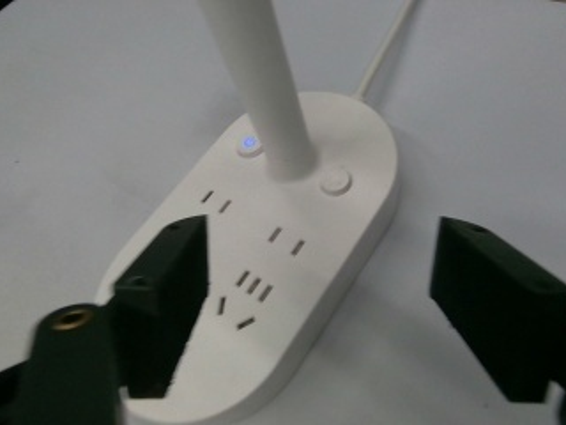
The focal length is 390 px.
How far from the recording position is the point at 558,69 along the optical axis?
0.213 m

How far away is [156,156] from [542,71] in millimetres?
241

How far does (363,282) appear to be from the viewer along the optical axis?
183 millimetres

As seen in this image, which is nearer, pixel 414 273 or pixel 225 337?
pixel 225 337

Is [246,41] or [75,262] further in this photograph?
[75,262]

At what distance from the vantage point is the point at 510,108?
210 millimetres

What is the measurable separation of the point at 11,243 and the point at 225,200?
17.1 cm

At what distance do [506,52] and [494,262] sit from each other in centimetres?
20.7

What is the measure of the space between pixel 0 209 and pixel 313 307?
25.3 centimetres

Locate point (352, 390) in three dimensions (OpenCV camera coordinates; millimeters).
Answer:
(29, 75, 161)

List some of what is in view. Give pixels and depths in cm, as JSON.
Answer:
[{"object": "stem", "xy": [262, 78], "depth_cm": 13.5}, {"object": "blue-lit button", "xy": [248, 144], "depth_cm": 20.2}]

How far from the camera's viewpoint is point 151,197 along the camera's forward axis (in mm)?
244

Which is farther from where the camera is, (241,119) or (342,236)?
(241,119)

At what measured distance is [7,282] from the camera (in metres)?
0.240

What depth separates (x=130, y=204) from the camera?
24.6cm

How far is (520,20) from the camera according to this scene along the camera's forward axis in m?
0.239

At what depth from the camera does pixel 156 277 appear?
2.76 inches

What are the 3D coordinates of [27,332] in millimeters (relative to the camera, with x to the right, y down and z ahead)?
(-146, 68, 218)
